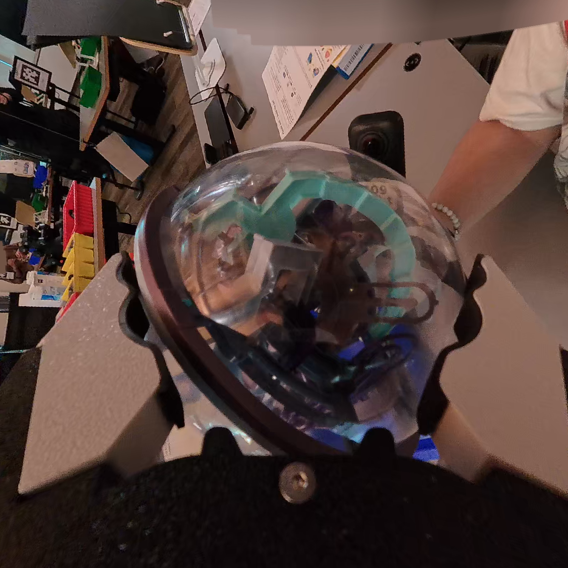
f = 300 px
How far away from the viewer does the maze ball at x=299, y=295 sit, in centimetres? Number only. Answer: 11.0
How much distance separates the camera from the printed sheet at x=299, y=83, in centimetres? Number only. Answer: 78.1
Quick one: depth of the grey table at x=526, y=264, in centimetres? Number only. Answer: 42.3
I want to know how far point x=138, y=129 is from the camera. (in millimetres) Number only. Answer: 3973
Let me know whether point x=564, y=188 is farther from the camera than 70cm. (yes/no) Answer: no
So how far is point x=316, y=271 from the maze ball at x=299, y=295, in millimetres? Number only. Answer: 11
